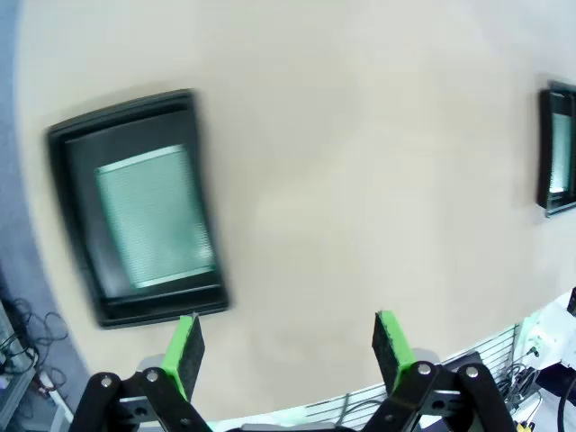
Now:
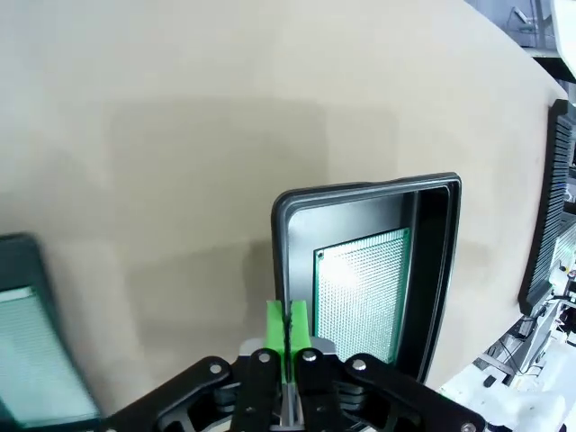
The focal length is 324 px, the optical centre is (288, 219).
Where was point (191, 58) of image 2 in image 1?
out of view
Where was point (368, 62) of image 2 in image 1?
out of view
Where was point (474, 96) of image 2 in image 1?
[518, 16]
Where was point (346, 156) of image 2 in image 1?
[410, 54]
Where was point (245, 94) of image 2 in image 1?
[327, 12]
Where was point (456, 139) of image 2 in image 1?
[508, 50]
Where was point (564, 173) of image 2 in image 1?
out of view
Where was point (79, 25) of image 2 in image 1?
out of view
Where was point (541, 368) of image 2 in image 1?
out of view
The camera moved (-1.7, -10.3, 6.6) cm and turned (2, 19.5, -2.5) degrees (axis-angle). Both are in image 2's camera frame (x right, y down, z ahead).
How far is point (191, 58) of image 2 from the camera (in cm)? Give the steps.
Match in image 1: out of view, so can't triangulate
Depth ≈ 17.1 cm
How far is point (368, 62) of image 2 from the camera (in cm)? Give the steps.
Match in image 1: out of view, so can't triangulate
Depth ≈ 23.4 cm
